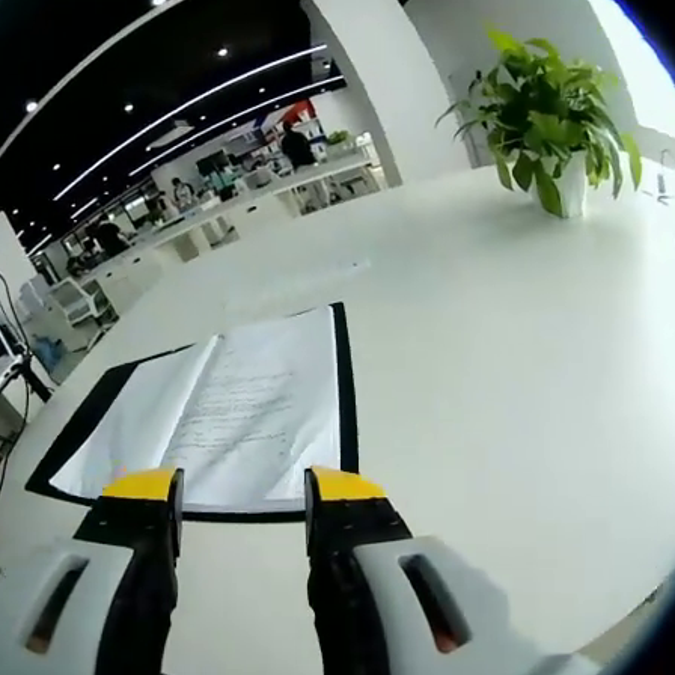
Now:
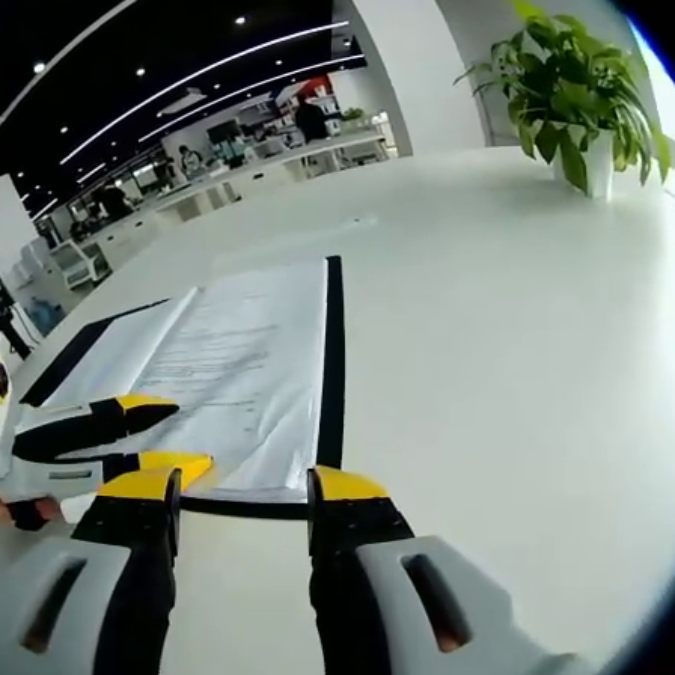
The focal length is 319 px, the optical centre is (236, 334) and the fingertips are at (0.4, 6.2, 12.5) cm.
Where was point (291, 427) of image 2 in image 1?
[317, 450]
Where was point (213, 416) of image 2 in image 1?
[252, 448]
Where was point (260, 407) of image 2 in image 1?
[290, 437]
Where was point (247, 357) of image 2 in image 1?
[275, 399]
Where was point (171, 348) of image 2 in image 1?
[204, 392]
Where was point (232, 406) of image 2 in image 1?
[267, 438]
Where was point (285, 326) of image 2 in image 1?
[304, 370]
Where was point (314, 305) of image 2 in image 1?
[325, 349]
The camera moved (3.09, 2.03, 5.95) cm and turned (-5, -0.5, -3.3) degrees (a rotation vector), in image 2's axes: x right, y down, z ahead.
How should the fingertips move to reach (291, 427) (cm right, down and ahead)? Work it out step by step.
In image 1: (317, 450)
Lens distortion: too large to triangulate
Estimated depth ~ 18.7 cm
Right of the camera ~ 3.4 cm
Down from the camera ~ 5.7 cm
Offset = (right, down, depth) - fingertips = (3.4, 5.7, 18.7) - (0.4, 6.2, 12.5) = (3.0, -0.5, 6.2) cm
Is that point where the fingertips would close? no
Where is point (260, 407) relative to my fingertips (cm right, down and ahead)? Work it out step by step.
In image 1: (290, 437)
Lens distortion: too large to triangulate
Estimated depth ~ 21.0 cm
Right of the camera ~ 1.6 cm
Down from the camera ~ 5.0 cm
Offset = (right, down, depth) - fingertips = (1.6, 5.0, 21.0) - (0.4, 6.2, 12.5) = (1.2, -1.2, 8.5) cm
Is that point where the fingertips would close? no
